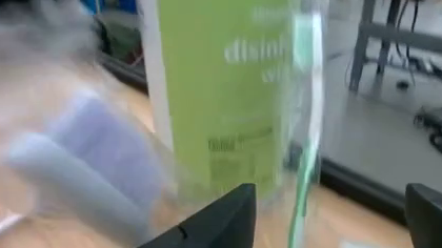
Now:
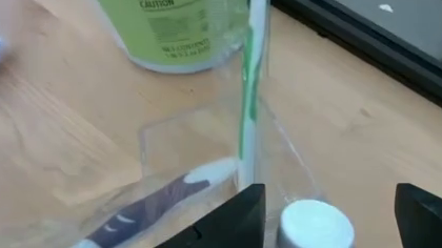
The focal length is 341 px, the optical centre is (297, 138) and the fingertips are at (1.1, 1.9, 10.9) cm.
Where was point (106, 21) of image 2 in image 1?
[172, 166]
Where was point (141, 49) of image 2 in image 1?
[194, 189]
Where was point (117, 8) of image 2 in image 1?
[188, 150]
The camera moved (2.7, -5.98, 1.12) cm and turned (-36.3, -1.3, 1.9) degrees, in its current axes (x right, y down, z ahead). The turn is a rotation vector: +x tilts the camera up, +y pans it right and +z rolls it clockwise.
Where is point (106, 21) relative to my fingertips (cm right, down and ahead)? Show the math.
In image 1: (172, 166)
Lens distortion: small
Without the rotation = (172, 166) rotated by (36.3, 1.3, -1.9) degrees = (158, -66)
Parallax in y = -66 − 21 = -87 px
Pixels from centre = -66 − 138 = -204 px
Depth = (focal length × move down − pixels from centre × move ahead) / parallax = (341 × (-5.98) − (-204) × 1.12) / (-87) = (-2039.18 − (-228.48)) / (-87) = -1810.7 / (-87) = 20.8 cm
Right of the camera ≈ -11.8 cm
Down from the camera ≈ -7.2 cm
Offset = (right, down, depth) − fingertips = (-11.8, -7.2, 20.8) − (1.1, 1.9, 10.9) = (-12.9, -9.1, 9.9) cm
Would the fingertips close on that exact spot? no
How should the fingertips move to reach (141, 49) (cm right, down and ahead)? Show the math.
In image 1: (194, 189)
Lens distortion: small
Without the rotation = (194, 189) rotated by (36.3, 1.3, -1.9) degrees = (189, -37)
Parallax in y = -37 − 49 = -86 px
Pixels from centre = -37 − 138 = -175 px
Depth = (focal length × move down − pixels from centre × move ahead) / parallax = (341 × (-5.98) − (-175) × 1.12) / (-86) = (-2039.18 − (-196)) / (-86) = -1843.18 / (-86) = 21.4 cm
Right of the camera = (x − centre x) × depth / focal length = (141 − 297) × 21.4 / 341 = -9.8 cm
Down from the camera = (y − centre y) × depth / focal length = (49 − 138) × 21.4 / 341 = -5.6 cm
Offset = (right, down, depth) − fingertips = (-9.8, -5.6, 21.4) − (1.1, 1.9, 10.9) = (-10.9, -7.5, 10.5) cm
Would the fingertips close on that exact spot? no
